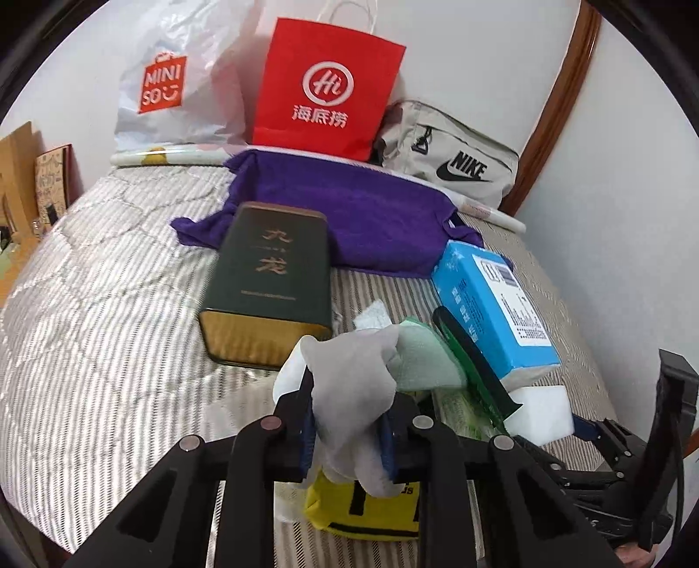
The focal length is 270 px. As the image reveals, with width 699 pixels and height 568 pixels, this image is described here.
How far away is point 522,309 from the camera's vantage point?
0.741ft

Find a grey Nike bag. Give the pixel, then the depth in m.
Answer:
(454, 161), 0.448 m

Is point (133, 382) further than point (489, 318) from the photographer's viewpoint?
No

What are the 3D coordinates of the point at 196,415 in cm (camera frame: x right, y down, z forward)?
(-9.8, 7.4, 14.6)

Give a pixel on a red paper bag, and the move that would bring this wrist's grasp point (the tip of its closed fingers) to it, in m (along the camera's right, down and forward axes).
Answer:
(323,88), offset (-0.037, -0.398, 0.216)

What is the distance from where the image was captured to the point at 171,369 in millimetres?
159

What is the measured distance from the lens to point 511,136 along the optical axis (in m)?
0.544

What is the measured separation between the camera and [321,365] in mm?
94

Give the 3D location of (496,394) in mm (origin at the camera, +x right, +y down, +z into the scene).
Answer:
(116, 70, 175)

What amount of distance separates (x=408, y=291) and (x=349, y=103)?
1.155 feet

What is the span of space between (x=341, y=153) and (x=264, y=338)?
0.425 m

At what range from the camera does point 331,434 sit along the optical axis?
0.082 meters

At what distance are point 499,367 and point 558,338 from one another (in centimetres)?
26.0

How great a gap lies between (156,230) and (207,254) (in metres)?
0.083

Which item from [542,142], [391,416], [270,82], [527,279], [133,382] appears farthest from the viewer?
[542,142]

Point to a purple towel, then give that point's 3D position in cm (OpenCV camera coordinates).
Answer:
(349,214), at (0.6, -11.8, 34.6)

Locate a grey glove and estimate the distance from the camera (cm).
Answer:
[349, 375], 8.9 cm

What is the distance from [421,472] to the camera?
0.202 feet

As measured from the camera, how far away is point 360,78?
33.9cm

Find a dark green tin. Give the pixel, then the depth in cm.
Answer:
(271, 279), 15.6 cm

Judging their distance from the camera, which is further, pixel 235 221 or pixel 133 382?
pixel 235 221

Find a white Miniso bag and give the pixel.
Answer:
(174, 88)

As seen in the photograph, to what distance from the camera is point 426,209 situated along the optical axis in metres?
0.421
